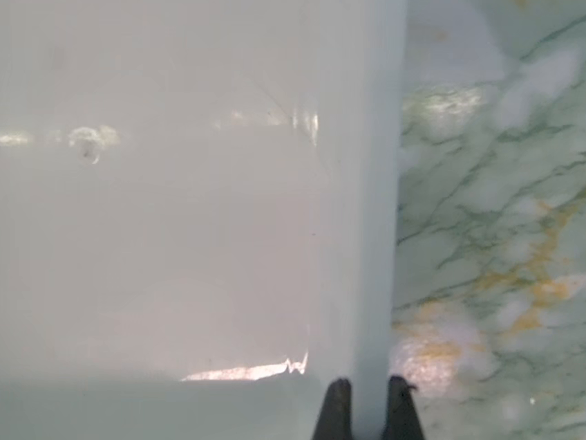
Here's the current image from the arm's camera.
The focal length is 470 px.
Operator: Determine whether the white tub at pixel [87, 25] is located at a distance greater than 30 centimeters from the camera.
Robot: No.
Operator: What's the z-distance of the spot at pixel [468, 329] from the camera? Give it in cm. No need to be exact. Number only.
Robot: 15
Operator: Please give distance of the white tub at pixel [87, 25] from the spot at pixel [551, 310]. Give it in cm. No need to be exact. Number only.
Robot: 16
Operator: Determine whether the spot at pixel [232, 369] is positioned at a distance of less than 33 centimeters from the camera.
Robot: Yes.
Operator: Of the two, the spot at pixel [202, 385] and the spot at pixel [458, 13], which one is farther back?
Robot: spot at pixel [202, 385]
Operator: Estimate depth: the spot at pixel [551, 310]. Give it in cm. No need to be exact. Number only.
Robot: 14
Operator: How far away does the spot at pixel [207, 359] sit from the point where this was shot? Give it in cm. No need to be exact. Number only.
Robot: 15
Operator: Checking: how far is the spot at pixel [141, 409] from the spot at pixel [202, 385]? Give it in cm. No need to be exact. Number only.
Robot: 2
